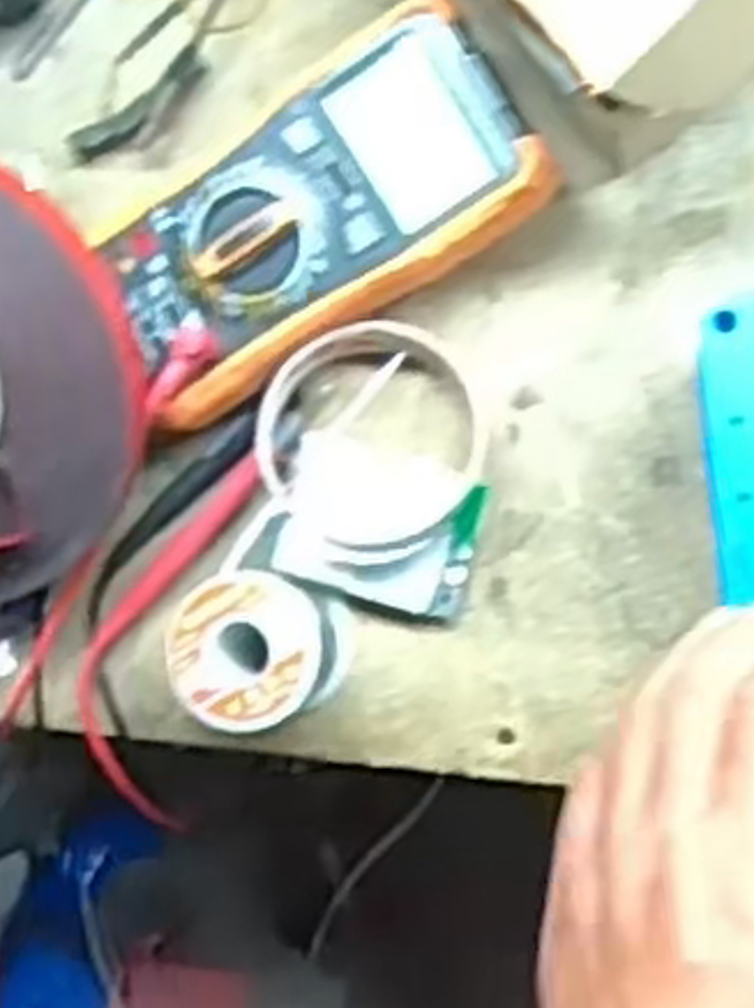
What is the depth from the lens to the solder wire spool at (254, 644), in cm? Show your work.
Edges: (162, 653), (343, 653)
Real size parallel to the image plane ~ 6.5 cm
Size in the image = 343 - 162 = 181 px
Focal length ~ 1600 px
Distance = focal length * real size / size in the image = 1600 * 6.5 / 181 = 57.5 cm
